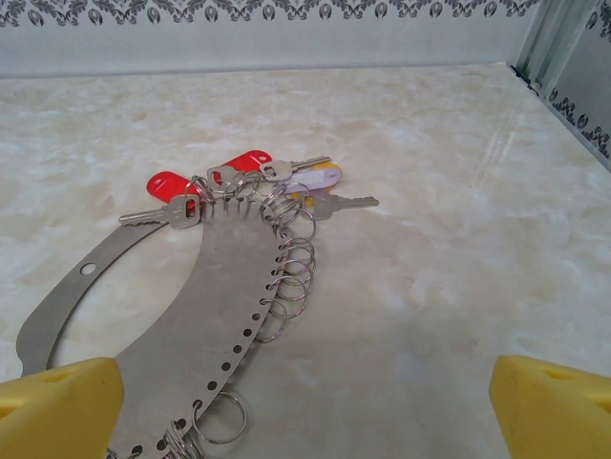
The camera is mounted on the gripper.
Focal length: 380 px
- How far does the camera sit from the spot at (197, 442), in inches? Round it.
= 6
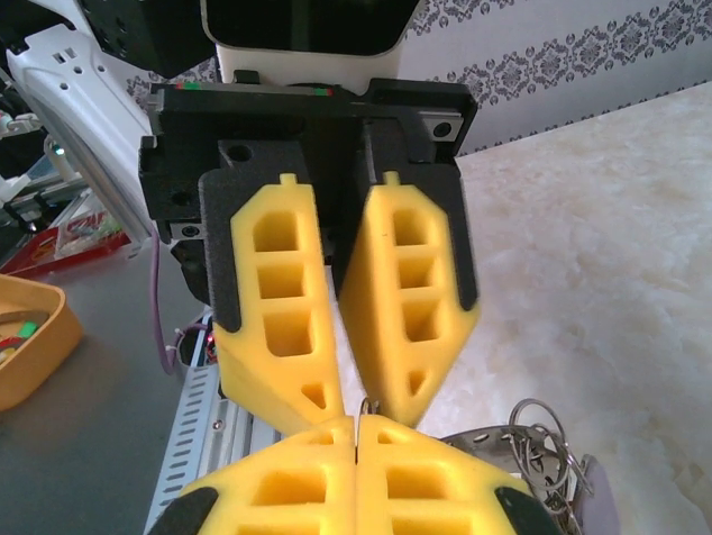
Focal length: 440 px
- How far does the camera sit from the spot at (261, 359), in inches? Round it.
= 4
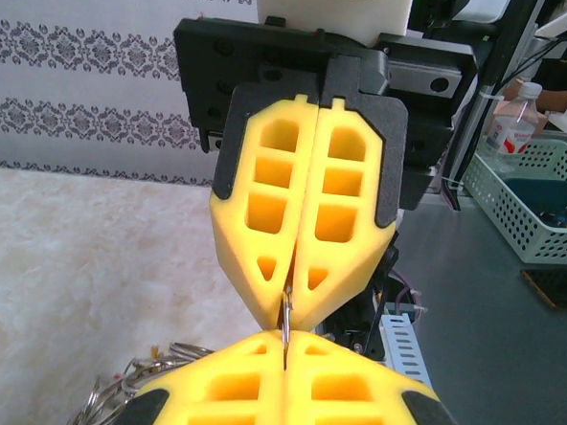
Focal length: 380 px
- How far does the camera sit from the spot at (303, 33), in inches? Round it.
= 5
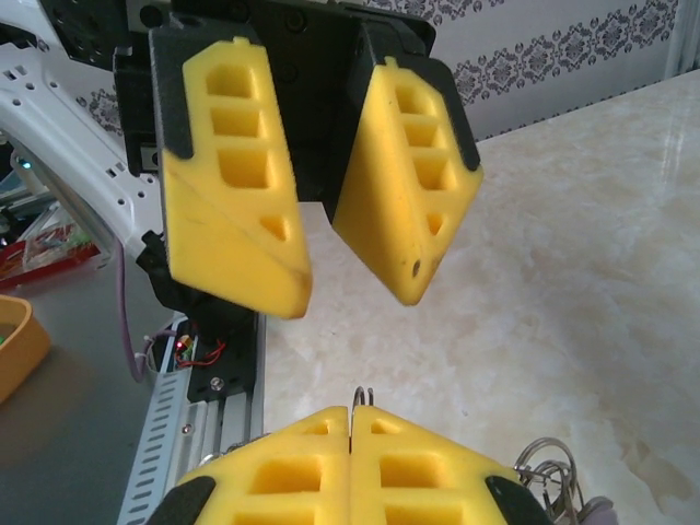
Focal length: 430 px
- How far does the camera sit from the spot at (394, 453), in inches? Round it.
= 3
